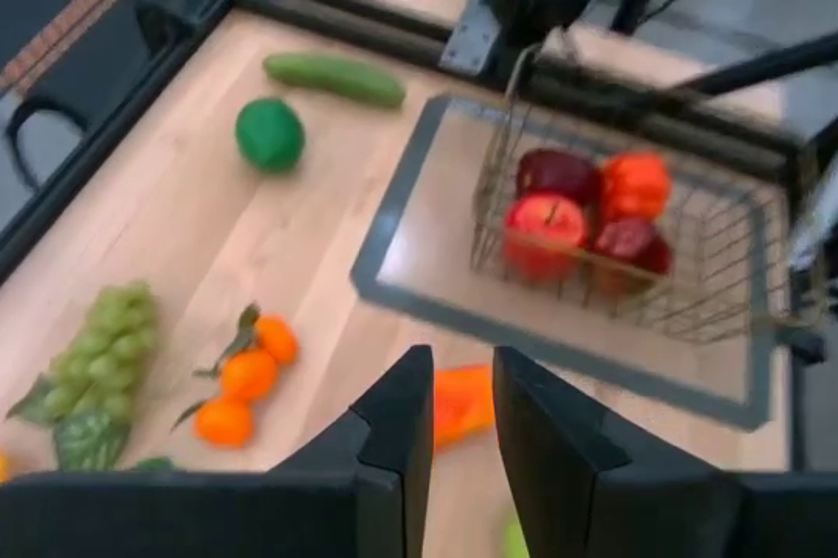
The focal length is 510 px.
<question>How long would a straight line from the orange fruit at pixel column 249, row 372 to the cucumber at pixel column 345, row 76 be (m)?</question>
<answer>0.352 meters</answer>
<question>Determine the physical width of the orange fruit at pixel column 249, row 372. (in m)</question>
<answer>0.044 meters</answer>
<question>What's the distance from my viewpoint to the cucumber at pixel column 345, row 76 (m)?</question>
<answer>0.564 meters</answer>
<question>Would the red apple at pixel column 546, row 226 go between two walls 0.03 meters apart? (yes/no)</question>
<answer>no</answer>
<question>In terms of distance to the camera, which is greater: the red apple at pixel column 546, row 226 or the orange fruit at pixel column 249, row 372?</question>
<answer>the red apple</answer>
